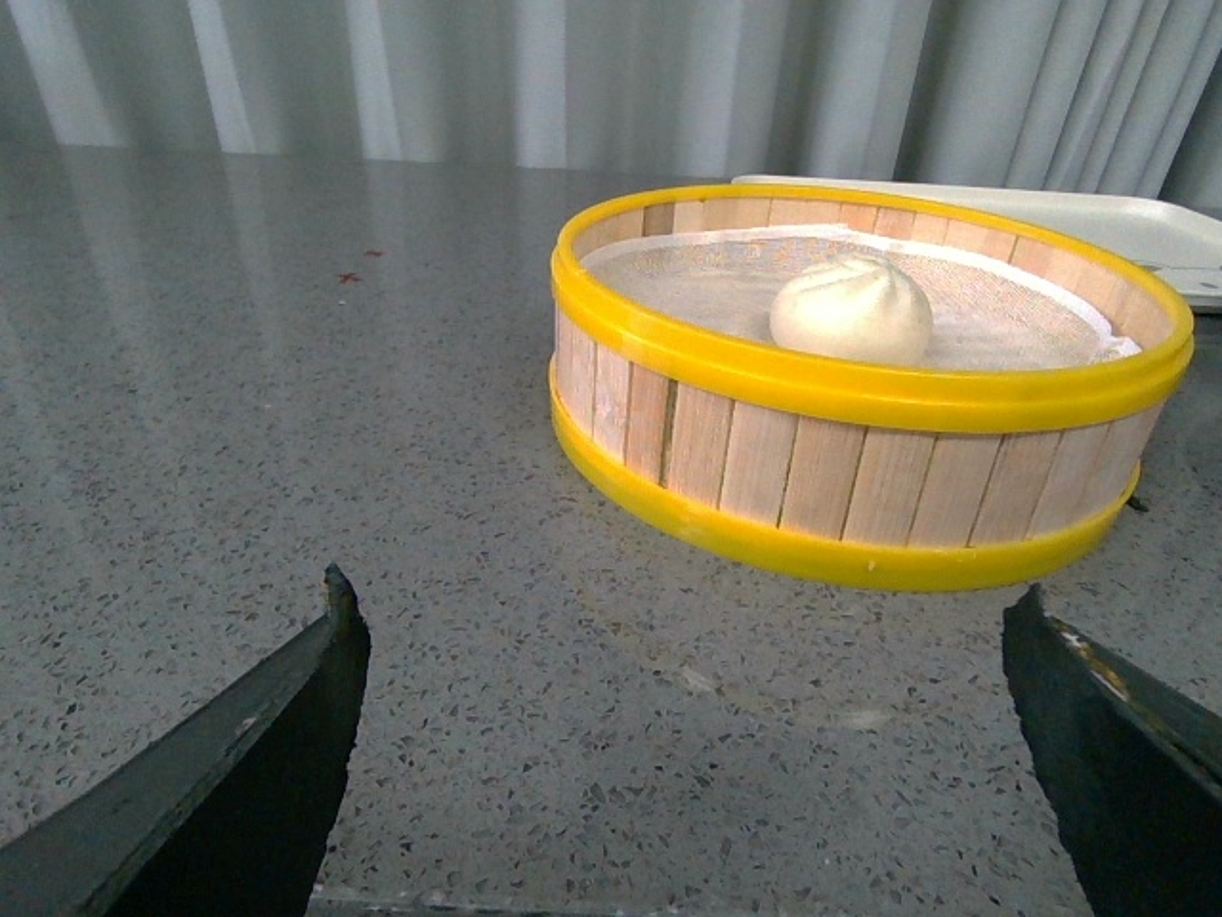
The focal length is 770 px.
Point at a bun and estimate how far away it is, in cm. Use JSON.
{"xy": [854, 312], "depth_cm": 26.3}
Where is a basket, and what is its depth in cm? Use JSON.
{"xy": [841, 480], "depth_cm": 20.3}
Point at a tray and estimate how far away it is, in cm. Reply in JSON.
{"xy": [1146, 228], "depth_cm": 63.4}
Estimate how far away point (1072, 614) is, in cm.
21.4
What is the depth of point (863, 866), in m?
0.15
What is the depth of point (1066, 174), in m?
0.71
